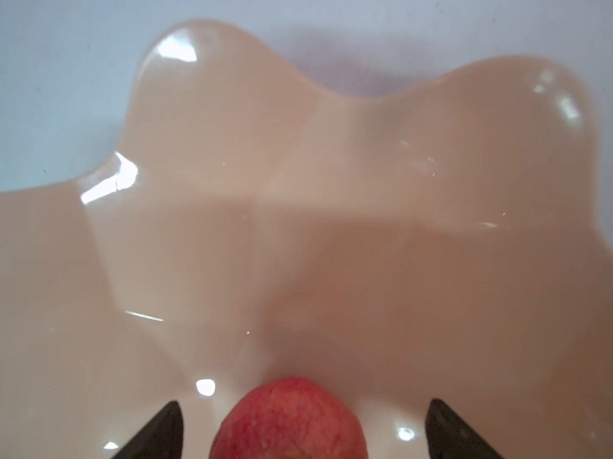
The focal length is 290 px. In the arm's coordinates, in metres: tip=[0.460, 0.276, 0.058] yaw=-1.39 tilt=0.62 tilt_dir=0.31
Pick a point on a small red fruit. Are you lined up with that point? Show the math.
Small red fruit: pixel (289, 446)
Spot straight below the gripper: (298, 415)
Gap right in the image ≈ -0.002 m
Gap up in the image ≈ -0.005 m
Image right, in the arm's axes = (cos(yaw), sin(yaw)) = (cos(-1.39), sin(-1.39)) = (0.180, -0.984)
Image up, in the arm's axes = (-sin(yaw), cos(yaw)) = (0.984, 0.180)
Move = gap right · image right + gap up · image up = -0.002 · (0.180, -0.984) + (-0.005) · (0.984, 0.180) = (-0.005, 0.001) m
New position = tip + move = (0.460, 0.276) + (-0.005, 0.001) = (0.455, 0.277) m
Length of the move = √((-0.005)² + 0.001²) = 0.005 m
Lined up (within 0.02 m)? 0.005 < 0.02, so yes
